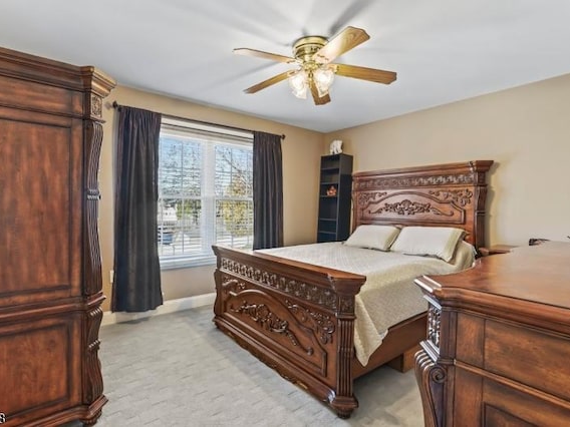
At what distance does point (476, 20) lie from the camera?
208 cm

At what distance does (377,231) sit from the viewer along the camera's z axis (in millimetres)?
3820

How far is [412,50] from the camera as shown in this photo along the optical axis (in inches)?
97.4

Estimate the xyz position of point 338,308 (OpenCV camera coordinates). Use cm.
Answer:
(33, 58, 190)

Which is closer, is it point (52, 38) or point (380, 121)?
point (52, 38)

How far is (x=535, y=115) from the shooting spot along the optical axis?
3.10m

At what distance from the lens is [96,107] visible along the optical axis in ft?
5.53

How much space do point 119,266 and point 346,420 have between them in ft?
8.56

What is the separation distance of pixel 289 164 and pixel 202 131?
1.47m

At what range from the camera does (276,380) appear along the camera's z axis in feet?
7.32

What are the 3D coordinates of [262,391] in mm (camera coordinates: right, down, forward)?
(-158, 1222, 2093)

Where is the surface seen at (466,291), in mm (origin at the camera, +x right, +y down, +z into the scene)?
(485, 209, 844)

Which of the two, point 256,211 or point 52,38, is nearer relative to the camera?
point 52,38

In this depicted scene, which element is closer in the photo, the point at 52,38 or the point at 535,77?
the point at 52,38

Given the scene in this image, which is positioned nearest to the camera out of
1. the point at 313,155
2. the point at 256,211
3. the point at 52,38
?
the point at 52,38

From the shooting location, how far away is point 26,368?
151 centimetres

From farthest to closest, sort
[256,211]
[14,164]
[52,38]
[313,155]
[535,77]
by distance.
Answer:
[313,155], [256,211], [535,77], [52,38], [14,164]

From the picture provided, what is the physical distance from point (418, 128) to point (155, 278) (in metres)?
3.70

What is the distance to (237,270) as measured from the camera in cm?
291

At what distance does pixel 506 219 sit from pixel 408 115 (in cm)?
170

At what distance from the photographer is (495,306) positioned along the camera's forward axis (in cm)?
78

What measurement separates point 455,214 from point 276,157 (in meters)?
2.36

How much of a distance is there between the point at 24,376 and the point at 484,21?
3444 millimetres
